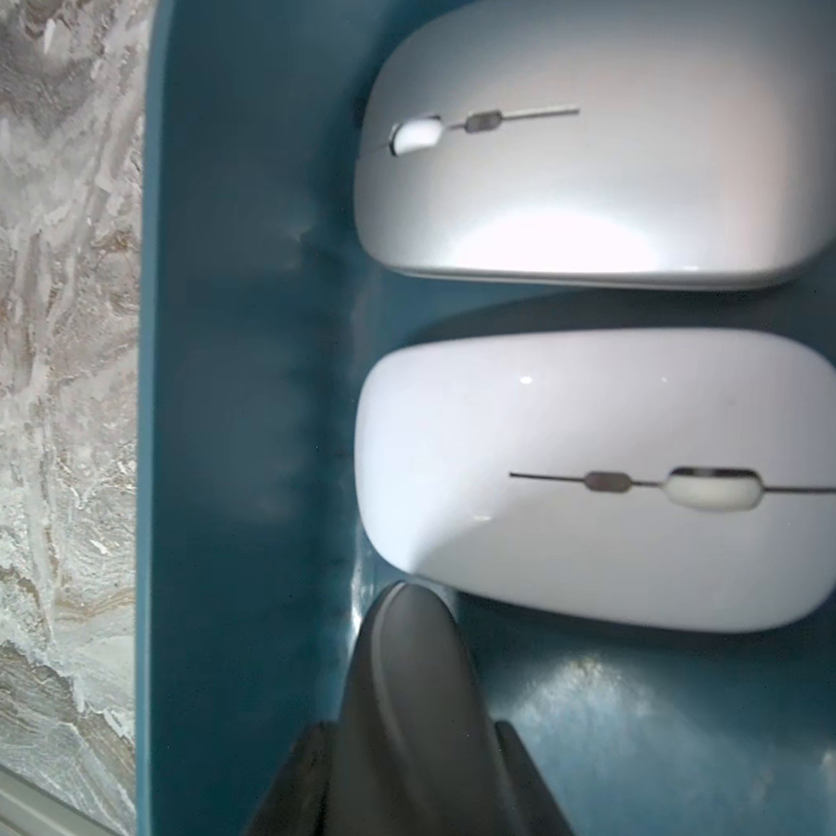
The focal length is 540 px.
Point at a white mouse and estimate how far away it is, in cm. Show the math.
Location: (611, 475)
Edges: (607, 331), (607, 620)
Apparent size = 620 - 331 = 289 px
Physical size ≈ 5.6 cm
Depth = focal length · physical size / apparent size = 540 · 5.6 / 289 = 10.5 cm
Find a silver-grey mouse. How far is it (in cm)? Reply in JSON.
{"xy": [621, 127], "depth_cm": 10.3}
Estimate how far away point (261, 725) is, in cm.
14.6
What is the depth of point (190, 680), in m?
0.129
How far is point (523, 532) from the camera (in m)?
0.117
